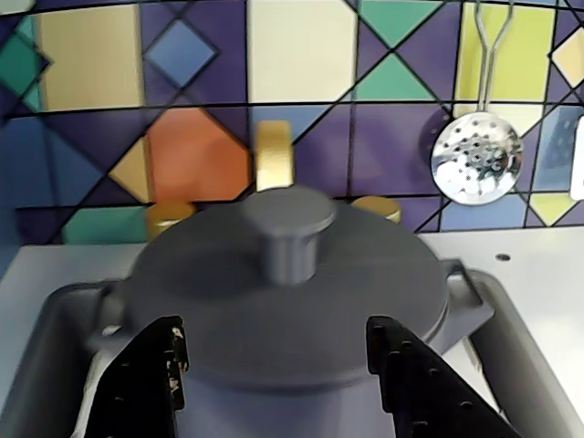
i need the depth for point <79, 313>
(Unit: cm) Maybe 28.6 centimeters.
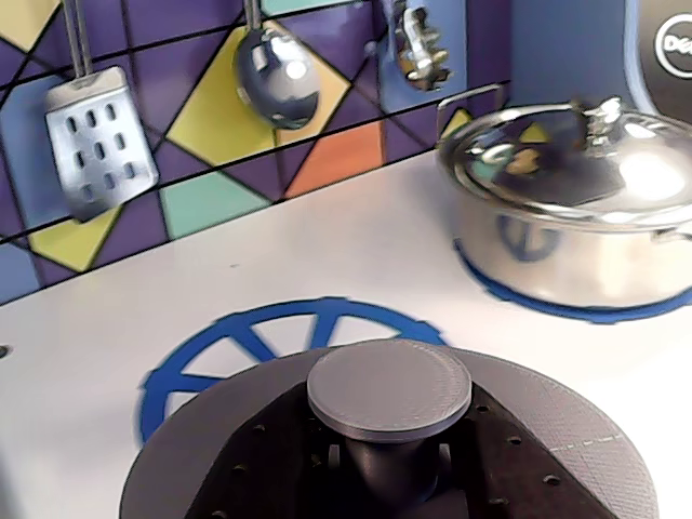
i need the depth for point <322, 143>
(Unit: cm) Maybe 32.5 centimeters.
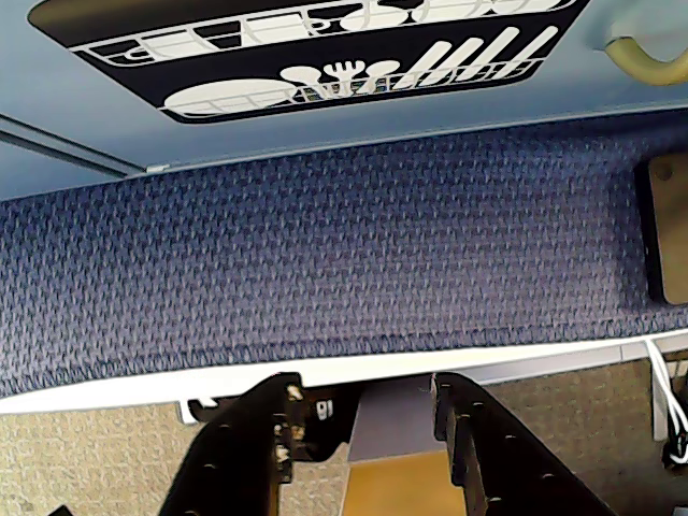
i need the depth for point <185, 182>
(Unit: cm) Maybe 29.2 centimeters.
